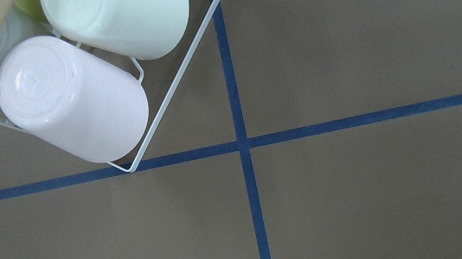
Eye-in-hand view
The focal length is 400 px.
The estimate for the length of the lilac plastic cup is 10.0 centimeters.
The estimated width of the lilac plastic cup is 6.2 centimeters.
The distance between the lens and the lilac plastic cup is 23.6 centimeters.
